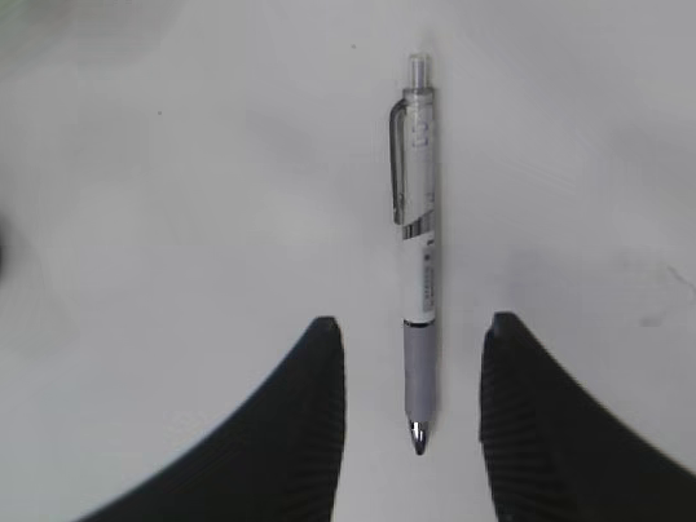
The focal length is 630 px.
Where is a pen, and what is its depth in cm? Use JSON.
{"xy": [413, 114], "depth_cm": 21.1}
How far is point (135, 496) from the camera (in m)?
0.066
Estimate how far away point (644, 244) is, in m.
0.217
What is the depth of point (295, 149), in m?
0.231
